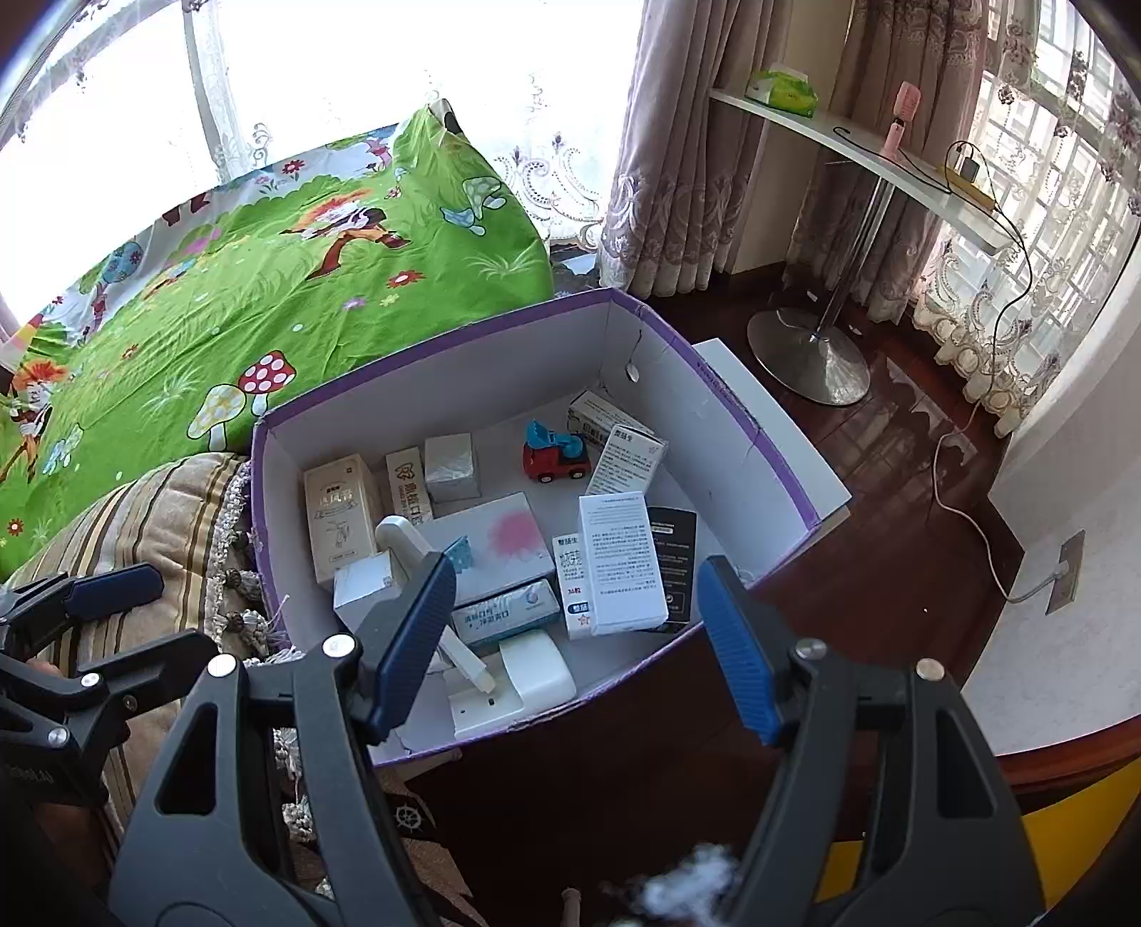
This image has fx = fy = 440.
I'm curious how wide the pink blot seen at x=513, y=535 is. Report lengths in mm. 35
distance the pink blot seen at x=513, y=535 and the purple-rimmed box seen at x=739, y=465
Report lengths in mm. 164
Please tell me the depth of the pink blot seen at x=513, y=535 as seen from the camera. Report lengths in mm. 299
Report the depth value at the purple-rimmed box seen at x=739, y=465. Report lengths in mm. 287
